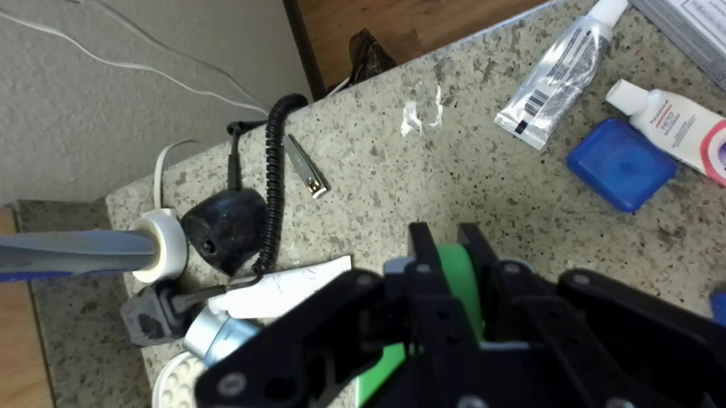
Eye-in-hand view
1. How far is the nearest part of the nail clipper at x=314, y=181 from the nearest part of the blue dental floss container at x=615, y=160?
16.5 centimeters
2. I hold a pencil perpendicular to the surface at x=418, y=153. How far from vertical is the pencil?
0 deg
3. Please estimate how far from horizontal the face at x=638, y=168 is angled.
1 deg
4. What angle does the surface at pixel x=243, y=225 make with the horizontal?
59 deg
